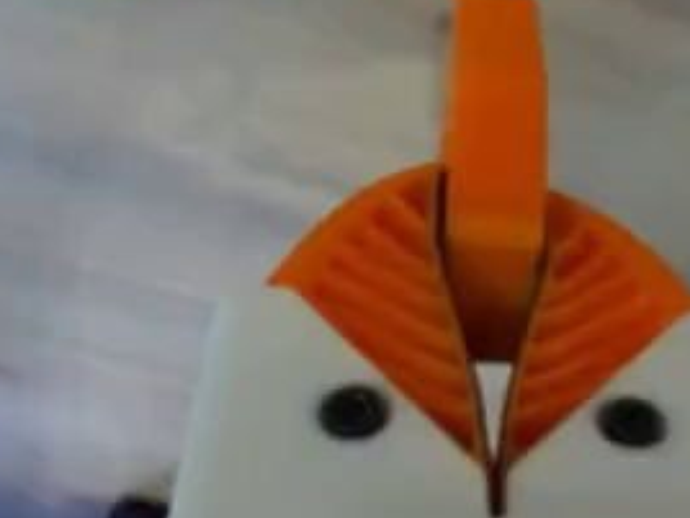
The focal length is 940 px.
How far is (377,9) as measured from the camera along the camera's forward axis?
0.28 metres

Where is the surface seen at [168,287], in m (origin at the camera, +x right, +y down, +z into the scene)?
(-0.061, 0.009, 0.349)

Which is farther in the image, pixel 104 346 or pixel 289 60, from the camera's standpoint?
pixel 104 346

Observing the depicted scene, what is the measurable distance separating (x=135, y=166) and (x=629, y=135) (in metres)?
0.16

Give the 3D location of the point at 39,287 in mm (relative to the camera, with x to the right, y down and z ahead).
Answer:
(-106, 9, 354)

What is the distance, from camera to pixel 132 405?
0.38 m

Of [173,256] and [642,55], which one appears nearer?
[642,55]

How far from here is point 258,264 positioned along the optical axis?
33.9 cm

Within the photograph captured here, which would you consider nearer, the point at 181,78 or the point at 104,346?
the point at 181,78

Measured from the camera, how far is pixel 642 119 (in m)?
0.29

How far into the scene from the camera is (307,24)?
28.9cm

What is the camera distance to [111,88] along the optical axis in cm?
30.9

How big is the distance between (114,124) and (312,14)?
0.08m

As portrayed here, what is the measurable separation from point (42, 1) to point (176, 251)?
0.308 ft

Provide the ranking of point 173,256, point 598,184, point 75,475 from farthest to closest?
point 75,475, point 173,256, point 598,184

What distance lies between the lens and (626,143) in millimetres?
298

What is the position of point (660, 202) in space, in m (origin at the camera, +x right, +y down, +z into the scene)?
(0.107, -0.019, 0.308)

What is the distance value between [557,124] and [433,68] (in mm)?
45

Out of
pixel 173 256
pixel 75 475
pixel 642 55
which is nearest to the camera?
pixel 642 55

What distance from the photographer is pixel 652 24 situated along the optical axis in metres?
0.28

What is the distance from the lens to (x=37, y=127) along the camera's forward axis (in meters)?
0.32

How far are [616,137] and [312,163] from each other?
101 mm

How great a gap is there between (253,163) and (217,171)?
0.01 metres
